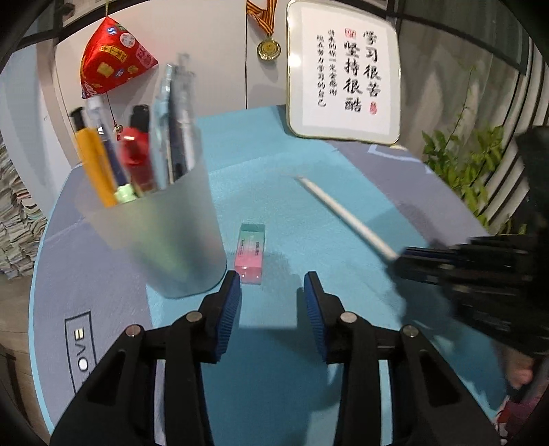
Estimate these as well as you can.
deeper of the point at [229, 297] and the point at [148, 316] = the point at [148, 316]
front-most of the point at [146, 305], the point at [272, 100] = the point at [146, 305]
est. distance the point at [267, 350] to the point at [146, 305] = 9 cm
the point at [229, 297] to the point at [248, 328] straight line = 5 cm
